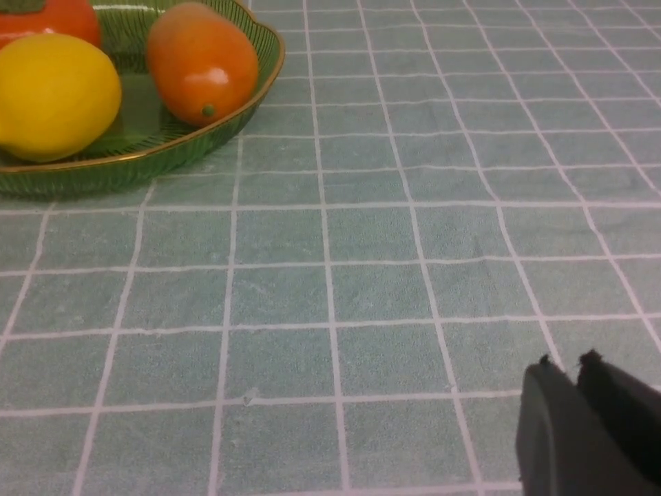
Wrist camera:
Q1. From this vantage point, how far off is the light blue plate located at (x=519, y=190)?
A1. The camera can't see the light blue plate from here.

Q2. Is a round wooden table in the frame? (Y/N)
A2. N

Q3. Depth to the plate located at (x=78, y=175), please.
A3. 31.3 centimeters

